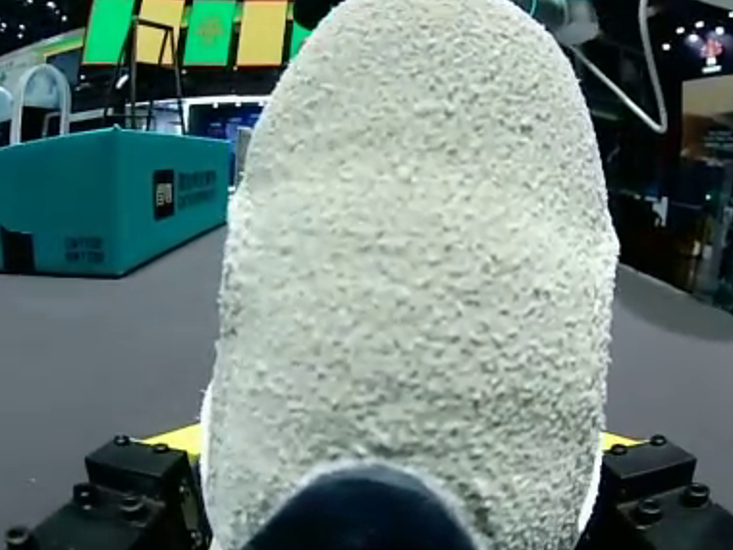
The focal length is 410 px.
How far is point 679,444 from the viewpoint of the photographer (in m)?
0.130

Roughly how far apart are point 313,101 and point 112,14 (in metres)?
6.432

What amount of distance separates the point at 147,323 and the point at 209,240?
0.295 m

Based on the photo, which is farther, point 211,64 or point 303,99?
point 211,64

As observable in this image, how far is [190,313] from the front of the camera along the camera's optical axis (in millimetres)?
273

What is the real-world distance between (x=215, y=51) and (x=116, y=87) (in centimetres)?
321.0

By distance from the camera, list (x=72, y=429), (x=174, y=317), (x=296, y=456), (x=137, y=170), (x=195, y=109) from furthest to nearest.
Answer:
(x=195, y=109)
(x=137, y=170)
(x=174, y=317)
(x=72, y=429)
(x=296, y=456)

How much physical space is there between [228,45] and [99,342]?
5.864 meters

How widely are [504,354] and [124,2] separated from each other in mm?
6624

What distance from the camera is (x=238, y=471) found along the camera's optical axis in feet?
0.174

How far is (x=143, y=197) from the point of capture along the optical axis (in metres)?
0.377

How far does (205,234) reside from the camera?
56.9 centimetres

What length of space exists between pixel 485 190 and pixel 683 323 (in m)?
0.352

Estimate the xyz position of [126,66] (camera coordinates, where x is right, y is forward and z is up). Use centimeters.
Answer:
(-168.7, 218.6, 140.9)

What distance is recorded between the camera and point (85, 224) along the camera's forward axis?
0.328 meters

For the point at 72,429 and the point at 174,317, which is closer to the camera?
the point at 72,429

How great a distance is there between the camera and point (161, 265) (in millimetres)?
396

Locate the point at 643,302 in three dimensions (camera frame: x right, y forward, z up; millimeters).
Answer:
(276, 342, -27)

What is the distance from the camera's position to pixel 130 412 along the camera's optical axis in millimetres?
153

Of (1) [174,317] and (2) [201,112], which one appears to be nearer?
(1) [174,317]

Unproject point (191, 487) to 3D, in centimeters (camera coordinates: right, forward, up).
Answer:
(-3.8, 7.3, -4.4)

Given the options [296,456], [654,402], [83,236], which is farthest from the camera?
[83,236]

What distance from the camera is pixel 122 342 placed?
218mm
